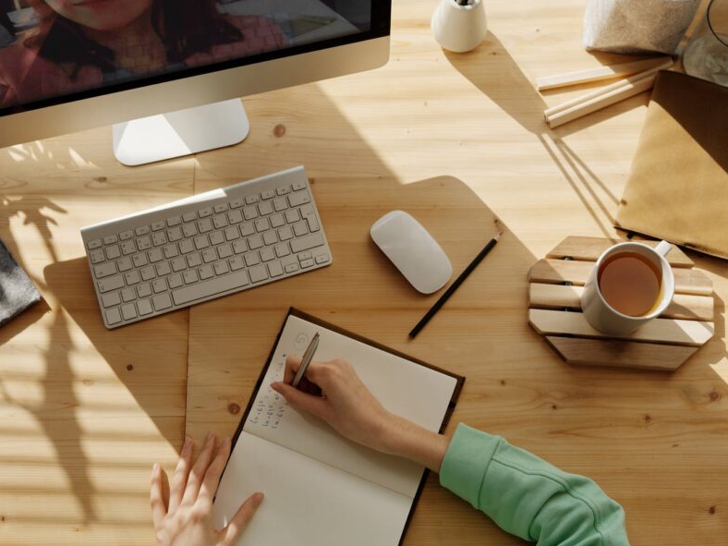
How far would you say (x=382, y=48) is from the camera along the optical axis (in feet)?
2.74

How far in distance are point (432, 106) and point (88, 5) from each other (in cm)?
47

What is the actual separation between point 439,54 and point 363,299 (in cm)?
38

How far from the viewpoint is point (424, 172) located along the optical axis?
0.94 meters

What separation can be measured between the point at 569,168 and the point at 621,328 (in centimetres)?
23

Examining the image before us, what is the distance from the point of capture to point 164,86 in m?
0.79

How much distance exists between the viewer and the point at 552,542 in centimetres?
75

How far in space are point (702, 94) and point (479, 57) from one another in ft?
0.96

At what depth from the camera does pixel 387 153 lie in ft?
3.12

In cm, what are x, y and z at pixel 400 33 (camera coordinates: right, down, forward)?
(5, -34, 102)

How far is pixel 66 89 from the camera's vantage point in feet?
2.50

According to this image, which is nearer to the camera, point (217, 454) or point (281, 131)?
point (217, 454)

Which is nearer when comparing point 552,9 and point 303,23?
point 303,23

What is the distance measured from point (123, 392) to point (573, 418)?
520 mm

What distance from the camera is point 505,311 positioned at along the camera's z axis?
34.4 inches

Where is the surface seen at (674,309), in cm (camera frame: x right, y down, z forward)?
(36, 4, 87)

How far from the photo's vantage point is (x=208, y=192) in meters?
0.89

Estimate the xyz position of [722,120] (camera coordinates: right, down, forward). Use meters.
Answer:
(0.46, -0.20, 0.95)

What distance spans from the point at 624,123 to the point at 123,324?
2.29 ft

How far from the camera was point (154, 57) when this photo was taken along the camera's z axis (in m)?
0.76

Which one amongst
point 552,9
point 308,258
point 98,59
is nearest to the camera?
point 98,59

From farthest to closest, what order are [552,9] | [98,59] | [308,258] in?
[552,9], [308,258], [98,59]
